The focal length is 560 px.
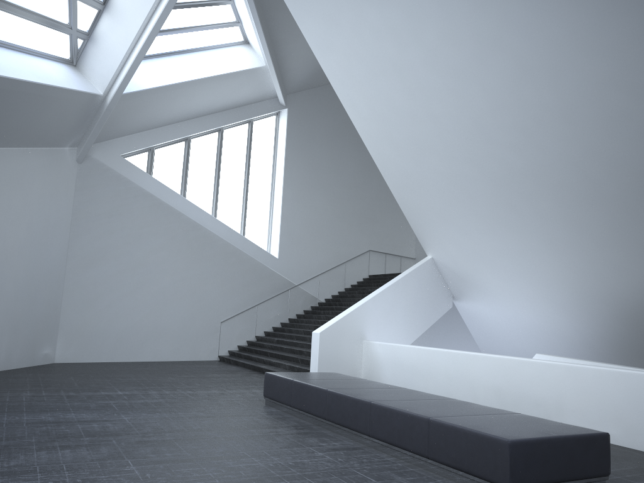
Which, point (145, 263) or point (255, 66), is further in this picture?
point (255, 66)

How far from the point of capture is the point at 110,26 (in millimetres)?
13376

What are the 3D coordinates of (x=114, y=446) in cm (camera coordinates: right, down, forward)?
(-239, 237, 643)

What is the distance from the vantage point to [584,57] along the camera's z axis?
7877 mm

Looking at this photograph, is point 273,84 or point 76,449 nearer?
point 76,449

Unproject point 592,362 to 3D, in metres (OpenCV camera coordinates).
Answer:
(4.75, 2.13, 9.81)

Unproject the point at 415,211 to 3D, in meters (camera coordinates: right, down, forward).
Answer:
(2.68, -0.86, 16.02)

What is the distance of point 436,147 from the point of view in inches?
496

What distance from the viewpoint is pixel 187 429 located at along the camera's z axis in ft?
24.9

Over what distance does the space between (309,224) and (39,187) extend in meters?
10.4

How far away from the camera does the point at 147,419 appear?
8087 millimetres

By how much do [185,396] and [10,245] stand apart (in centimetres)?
595

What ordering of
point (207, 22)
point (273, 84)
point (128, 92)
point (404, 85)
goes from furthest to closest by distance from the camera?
point (273, 84), point (207, 22), point (128, 92), point (404, 85)

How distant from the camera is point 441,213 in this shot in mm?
14895

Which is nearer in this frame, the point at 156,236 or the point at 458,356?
the point at 458,356

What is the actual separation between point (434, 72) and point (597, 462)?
7.37m

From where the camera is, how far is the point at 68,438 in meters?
6.73

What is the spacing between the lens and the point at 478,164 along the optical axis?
11838mm

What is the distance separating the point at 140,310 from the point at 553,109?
1283cm

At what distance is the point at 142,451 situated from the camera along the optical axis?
20.6ft

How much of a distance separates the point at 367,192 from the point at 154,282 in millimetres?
10890

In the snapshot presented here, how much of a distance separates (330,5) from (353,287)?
13.8m

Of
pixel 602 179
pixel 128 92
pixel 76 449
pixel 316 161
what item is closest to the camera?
pixel 76 449
